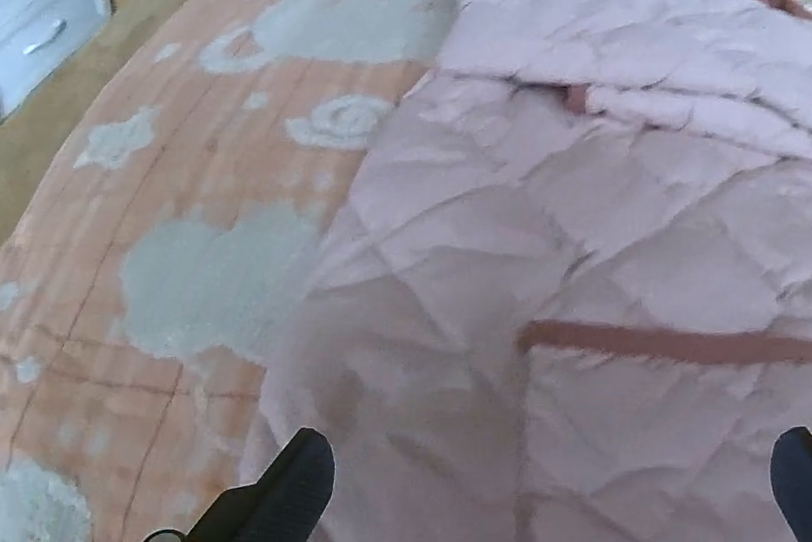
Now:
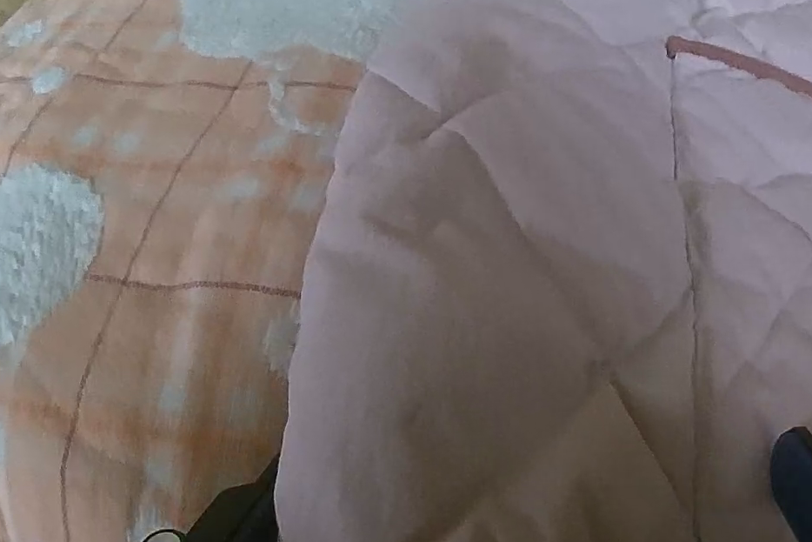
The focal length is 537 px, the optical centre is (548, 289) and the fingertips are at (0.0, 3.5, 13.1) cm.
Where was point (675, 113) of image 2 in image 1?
[519, 418]
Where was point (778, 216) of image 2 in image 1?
[607, 523]
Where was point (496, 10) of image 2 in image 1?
[356, 336]
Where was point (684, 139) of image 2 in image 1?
[524, 449]
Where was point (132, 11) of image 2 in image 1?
[86, 292]
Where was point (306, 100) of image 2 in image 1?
[224, 414]
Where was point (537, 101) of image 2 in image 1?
[379, 448]
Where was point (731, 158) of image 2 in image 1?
[568, 465]
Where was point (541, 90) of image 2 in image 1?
[384, 434]
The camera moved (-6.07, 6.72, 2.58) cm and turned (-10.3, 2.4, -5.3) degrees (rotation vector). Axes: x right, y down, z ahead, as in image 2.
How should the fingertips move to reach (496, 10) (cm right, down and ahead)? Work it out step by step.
Match in image 1: (356, 336)
Lens distortion: too large to triangulate
Estimated depth ≈ 16.0 cm
Right of the camera ≈ -1.7 cm
Down from the camera ≈ -9.2 cm
Offset = (right, down, depth) − fingertips = (-1.7, -9.2, 16.0) − (0.0, 3.5, 13.1) = (-1.7, -12.7, 2.9) cm
Is that point where the fingertips would close? no
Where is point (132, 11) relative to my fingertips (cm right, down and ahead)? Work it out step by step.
Match in image 1: (86, 292)
Lens distortion: too large to triangulate
Estimated depth ≈ 16.0 cm
Right of the camera ≈ -18.5 cm
Down from the camera ≈ -12.3 cm
Offset = (right, down, depth) − fingertips = (-18.5, -12.3, 16.0) − (0.0, 3.5, 13.1) = (-18.5, -15.8, 2.9) cm
Is that point where the fingertips would close? no
